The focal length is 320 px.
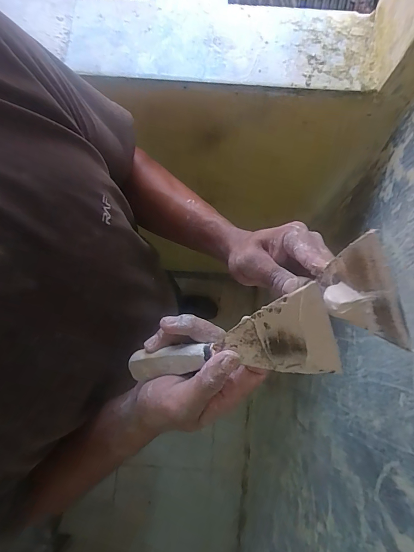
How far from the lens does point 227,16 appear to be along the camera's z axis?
0.448 meters

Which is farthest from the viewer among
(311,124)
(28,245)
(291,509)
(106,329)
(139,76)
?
(291,509)

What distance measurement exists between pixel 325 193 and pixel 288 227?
39.6 cm

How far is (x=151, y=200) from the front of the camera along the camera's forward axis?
40.8 centimetres

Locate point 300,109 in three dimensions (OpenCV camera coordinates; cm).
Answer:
(13.1, -23.4, 45.7)

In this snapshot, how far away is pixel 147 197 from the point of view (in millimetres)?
410

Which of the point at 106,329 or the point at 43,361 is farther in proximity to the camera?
the point at 106,329

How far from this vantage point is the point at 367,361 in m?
0.475

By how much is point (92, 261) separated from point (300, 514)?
71.5cm

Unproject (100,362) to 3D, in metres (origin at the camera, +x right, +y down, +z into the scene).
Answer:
(-0.102, 0.082, 0.309)

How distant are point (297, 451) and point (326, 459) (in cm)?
17.5

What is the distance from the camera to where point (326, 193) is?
2.104ft

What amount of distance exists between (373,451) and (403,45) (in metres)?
0.503

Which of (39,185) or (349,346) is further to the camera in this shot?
(349,346)

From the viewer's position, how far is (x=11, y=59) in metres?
0.224

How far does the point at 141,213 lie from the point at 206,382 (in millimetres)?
264

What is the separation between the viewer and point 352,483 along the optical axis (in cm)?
48.7

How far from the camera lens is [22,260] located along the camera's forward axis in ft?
0.723

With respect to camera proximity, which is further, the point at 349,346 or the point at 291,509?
the point at 291,509

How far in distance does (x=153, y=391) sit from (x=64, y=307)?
98 millimetres

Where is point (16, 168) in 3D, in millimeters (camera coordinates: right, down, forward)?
(-128, -72, 218)

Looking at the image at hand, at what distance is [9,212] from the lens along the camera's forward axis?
8.31 inches

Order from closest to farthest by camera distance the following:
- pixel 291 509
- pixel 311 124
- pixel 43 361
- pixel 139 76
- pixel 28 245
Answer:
pixel 28 245, pixel 43 361, pixel 139 76, pixel 311 124, pixel 291 509
